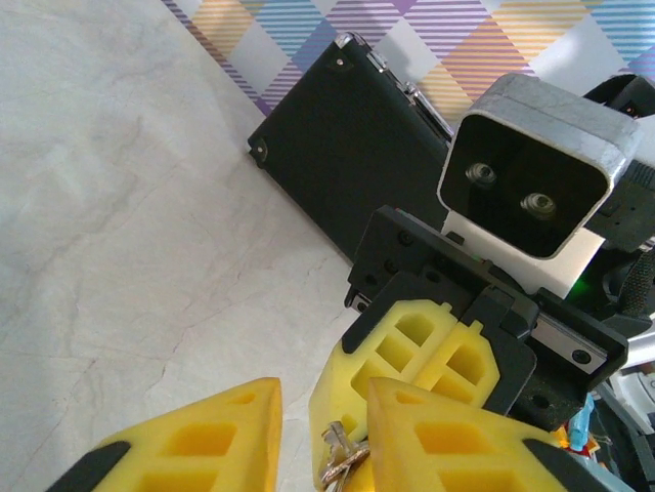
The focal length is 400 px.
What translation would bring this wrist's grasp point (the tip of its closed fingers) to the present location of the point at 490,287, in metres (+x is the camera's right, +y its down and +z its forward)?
(0.059, -0.021, 0.049)

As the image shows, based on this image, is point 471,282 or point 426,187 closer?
point 471,282

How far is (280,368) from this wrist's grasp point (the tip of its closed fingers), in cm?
33.9

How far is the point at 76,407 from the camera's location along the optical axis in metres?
0.276

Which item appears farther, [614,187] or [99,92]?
[99,92]

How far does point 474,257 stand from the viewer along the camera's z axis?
164 millimetres

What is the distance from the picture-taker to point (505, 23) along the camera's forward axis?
1.862 feet

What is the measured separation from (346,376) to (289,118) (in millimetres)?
450

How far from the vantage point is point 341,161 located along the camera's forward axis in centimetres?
52.3

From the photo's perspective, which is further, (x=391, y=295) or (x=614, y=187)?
(x=391, y=295)

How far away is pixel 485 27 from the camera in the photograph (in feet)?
1.895

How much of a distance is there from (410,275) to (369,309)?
0.021 meters

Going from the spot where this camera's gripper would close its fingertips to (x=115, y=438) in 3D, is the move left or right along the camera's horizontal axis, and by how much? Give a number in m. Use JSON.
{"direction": "left", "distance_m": 0.034}

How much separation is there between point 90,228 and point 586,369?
14.64 inches

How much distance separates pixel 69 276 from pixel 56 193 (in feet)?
0.269

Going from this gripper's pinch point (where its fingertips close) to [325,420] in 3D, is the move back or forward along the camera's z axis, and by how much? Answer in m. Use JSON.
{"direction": "forward", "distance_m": 0.023}

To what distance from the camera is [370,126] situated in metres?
0.486

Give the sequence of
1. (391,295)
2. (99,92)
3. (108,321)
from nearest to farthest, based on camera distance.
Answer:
(391,295)
(108,321)
(99,92)

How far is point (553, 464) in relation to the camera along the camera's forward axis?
57mm

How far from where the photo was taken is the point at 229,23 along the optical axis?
27.19 inches

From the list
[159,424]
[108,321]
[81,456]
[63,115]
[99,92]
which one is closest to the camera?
[159,424]

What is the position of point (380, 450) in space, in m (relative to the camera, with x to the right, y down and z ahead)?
(0.012, 0.040, 0.079)

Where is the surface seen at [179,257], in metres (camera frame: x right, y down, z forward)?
(-0.142, 0.010, 0.403)

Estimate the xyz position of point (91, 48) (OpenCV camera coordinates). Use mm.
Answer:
(-274, -237, 474)

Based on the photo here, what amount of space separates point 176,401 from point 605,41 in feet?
2.244

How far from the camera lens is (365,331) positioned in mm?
128

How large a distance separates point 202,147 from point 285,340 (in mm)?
270
